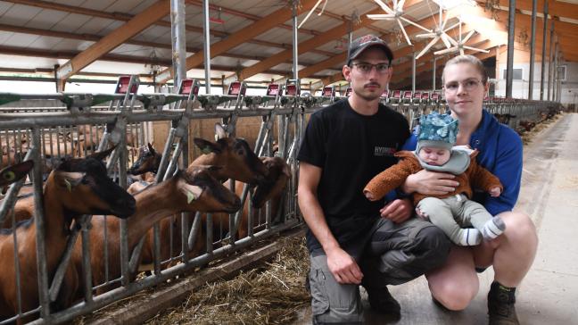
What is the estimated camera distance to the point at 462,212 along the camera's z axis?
2.23 meters

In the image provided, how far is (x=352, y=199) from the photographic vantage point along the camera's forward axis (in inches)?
96.3

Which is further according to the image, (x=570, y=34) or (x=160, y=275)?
(x=570, y=34)

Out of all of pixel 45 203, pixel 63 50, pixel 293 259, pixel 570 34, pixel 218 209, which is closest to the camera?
pixel 45 203

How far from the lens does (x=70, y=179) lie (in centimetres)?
212

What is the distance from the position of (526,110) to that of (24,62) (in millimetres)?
17641

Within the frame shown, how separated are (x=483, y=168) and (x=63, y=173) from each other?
1995 mm

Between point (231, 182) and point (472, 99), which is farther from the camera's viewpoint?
point (231, 182)

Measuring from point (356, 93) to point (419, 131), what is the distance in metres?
0.39

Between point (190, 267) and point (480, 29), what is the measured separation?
30.0 meters

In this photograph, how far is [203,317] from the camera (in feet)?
8.65

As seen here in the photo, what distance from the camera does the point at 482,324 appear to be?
2.53 meters

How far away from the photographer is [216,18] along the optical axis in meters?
15.3

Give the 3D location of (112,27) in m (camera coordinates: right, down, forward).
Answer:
(-5.23, -4.01, 14.23)

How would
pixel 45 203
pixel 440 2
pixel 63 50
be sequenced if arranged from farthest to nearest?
1. pixel 440 2
2. pixel 63 50
3. pixel 45 203

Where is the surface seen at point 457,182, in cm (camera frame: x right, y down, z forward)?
(77, 9, 219)

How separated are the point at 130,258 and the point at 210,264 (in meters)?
0.62

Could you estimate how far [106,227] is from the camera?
2658 millimetres

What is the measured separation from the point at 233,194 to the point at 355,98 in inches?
34.2

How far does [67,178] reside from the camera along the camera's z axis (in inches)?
83.7

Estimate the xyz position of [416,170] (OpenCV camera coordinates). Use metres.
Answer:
(0.62, 0.04, 2.31)

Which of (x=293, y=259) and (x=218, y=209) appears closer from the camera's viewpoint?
(x=218, y=209)

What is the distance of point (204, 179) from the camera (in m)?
2.66
